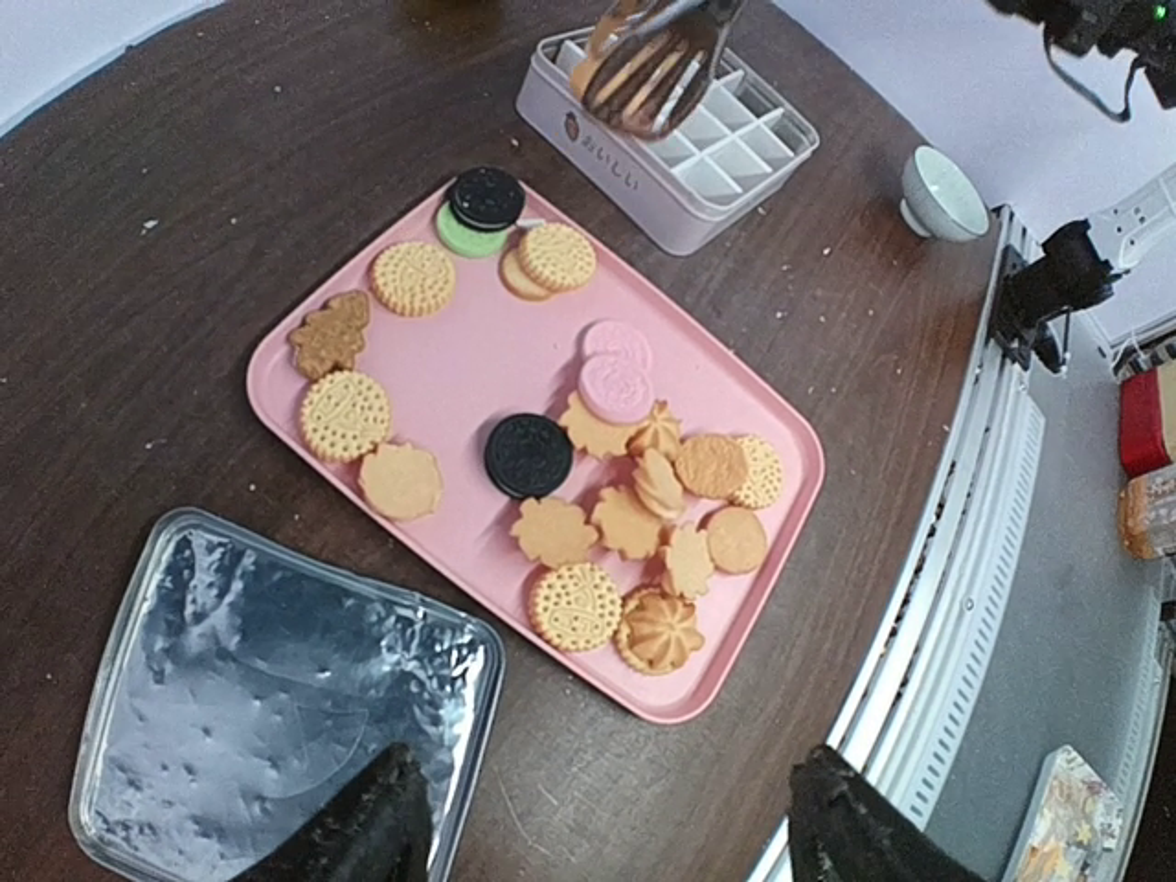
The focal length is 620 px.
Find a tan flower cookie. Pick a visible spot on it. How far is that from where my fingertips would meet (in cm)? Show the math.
Where the fingertips would meet: pixel (611, 780), depth: about 9.3 cm
Tan flower cookie: pixel (631, 528), depth: about 32.2 cm
Forward = object depth - fingertip depth = 32.2 - 9.3 = 22.9 cm
Right of the fingertips: about 1.3 cm
Down from the fingertips: about -1.7 cm
Straight-line distance = sqrt(forward^2 + right^2 + down^2) = sqrt(22.9^2 + 1.3^2 + (-1.7)^2) = 23.0 cm
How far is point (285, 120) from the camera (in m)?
0.336
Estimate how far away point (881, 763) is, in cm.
36.0
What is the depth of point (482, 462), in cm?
32.0
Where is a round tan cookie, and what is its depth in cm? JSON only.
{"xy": [344, 414], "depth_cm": 28.9}
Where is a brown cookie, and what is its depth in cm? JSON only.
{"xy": [327, 340], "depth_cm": 29.6}
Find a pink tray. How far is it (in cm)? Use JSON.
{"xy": [497, 357], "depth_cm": 34.1}
